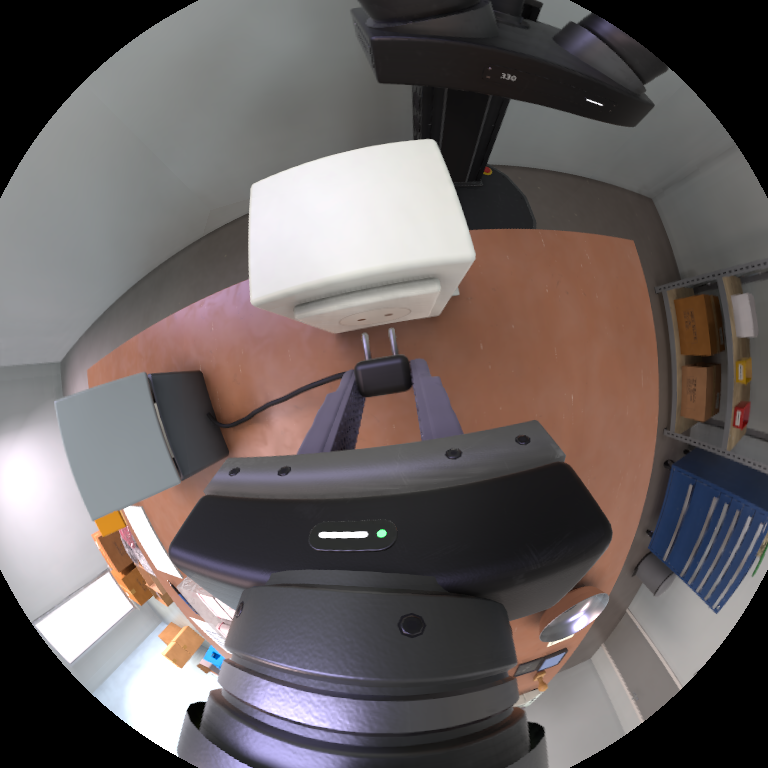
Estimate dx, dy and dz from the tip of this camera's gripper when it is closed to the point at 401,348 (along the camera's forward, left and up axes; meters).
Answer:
(0.087, -0.016, 0.035)

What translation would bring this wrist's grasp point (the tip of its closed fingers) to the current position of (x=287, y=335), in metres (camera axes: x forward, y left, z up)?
(0.098, 0.116, 0.054)

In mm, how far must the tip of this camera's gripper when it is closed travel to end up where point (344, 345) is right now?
110

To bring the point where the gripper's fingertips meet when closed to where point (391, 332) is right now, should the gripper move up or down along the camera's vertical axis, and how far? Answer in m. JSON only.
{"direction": "up", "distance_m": 0.031}

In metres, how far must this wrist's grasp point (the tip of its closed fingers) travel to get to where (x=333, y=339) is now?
0.12

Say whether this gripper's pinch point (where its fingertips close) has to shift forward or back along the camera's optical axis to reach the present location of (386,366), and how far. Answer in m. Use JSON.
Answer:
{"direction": "back", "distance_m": 0.030}

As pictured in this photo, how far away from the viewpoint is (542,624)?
0.25 metres

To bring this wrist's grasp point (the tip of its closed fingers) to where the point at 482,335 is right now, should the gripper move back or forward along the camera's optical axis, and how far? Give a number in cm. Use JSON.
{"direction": "forward", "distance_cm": 7.7}

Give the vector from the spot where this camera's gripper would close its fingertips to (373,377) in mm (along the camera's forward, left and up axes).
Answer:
(-29, 9, 1)

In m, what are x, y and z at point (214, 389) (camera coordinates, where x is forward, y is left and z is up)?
(0.301, 0.234, -0.008)

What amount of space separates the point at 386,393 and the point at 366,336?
0.04 metres

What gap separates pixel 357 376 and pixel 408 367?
0.105 ft

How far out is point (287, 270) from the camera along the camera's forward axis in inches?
4.57

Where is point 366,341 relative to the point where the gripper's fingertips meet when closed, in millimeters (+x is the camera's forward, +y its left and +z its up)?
(-13, 14, 26)

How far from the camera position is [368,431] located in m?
0.28

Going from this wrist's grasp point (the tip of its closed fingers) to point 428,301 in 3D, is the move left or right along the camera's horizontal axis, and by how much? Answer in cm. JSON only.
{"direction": "right", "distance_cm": 2.5}

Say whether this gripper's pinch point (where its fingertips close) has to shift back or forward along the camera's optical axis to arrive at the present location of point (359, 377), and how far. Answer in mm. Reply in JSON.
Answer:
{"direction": "back", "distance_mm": 27}

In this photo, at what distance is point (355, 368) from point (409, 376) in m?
0.03

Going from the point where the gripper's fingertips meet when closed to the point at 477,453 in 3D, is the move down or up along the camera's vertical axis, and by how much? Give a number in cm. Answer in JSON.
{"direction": "down", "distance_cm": 2.2}

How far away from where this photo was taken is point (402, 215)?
0.11 m
